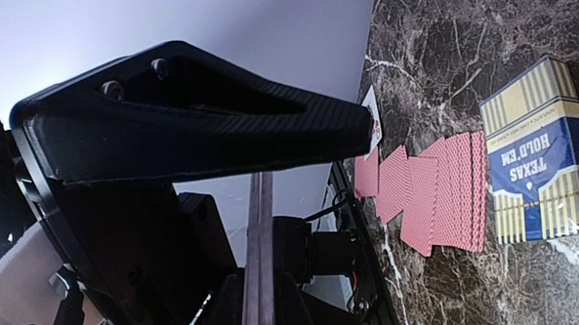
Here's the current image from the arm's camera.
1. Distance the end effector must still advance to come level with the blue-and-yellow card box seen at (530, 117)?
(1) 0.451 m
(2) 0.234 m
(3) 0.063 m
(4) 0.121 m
3
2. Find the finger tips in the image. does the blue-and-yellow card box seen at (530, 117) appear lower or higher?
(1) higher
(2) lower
1
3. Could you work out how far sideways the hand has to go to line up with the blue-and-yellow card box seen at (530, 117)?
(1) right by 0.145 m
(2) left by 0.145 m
1
